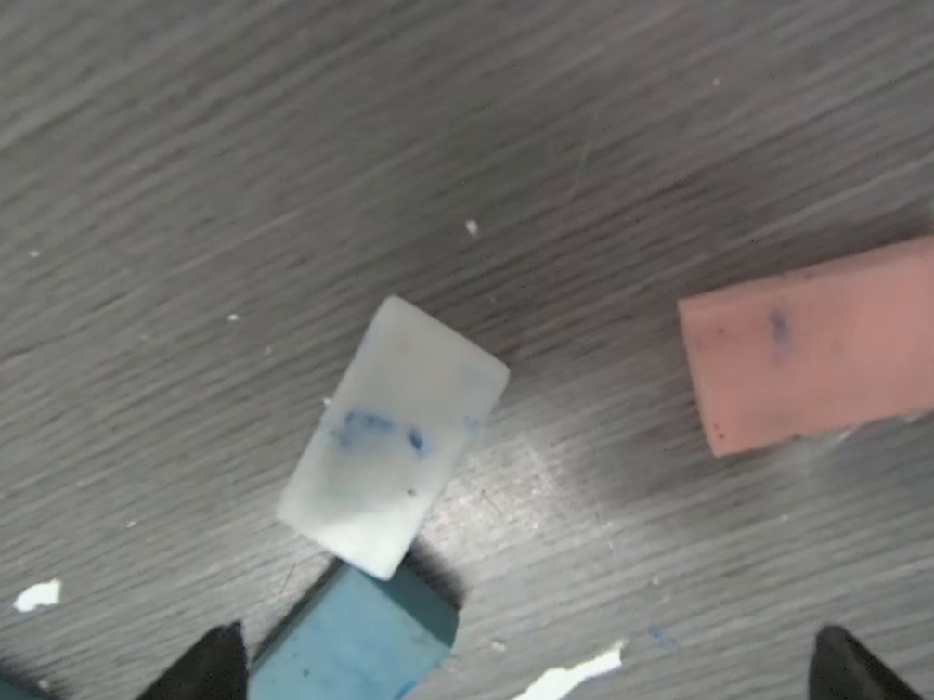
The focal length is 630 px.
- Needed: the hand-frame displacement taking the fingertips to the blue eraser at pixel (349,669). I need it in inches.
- left by 1.5 in, down by 1.1 in and forward by 0.6 in
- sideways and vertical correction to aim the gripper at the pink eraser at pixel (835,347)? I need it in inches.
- right by 1.8 in and up by 1.5 in
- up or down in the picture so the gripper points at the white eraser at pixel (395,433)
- up
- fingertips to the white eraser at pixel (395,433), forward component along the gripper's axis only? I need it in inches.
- approximately 1.0 in
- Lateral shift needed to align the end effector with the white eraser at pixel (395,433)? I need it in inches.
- left by 1.1 in
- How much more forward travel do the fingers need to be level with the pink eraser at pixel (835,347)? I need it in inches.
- approximately 0.9 in
